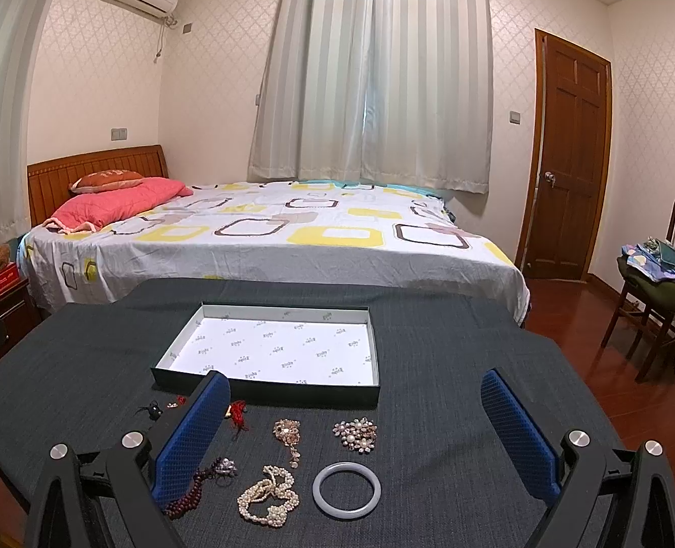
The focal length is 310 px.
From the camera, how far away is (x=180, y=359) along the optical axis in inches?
17.64

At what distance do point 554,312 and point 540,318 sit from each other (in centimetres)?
17.9

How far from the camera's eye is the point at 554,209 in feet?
6.32

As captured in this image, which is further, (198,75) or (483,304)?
(198,75)

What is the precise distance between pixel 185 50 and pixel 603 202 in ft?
12.04

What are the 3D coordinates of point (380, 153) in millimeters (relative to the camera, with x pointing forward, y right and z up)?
(1920, 274, 792)

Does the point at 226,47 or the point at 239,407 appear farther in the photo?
the point at 226,47

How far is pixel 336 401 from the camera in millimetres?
382

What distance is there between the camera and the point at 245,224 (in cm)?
102.0

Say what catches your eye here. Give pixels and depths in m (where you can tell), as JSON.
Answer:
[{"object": "shallow white-lined box", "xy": [270, 312], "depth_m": 0.565}, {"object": "door", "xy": [571, 155], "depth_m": 1.747}, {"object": "pale jade bangle", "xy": [346, 490]}, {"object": "pearl necklace", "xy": [269, 496]}, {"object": "flower brooch", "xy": [356, 434], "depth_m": 0.325}, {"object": "gold pendant", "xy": [288, 431], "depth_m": 0.330}]

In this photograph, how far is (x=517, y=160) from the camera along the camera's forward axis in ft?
6.16

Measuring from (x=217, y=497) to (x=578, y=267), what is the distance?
2.89 meters

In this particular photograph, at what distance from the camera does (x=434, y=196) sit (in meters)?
2.02

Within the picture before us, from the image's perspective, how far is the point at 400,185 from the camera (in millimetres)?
1993

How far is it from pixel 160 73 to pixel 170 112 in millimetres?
395

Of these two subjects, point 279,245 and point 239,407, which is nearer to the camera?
point 239,407

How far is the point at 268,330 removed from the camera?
536 millimetres

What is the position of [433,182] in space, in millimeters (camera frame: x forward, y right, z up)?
(1934, 628, 613)
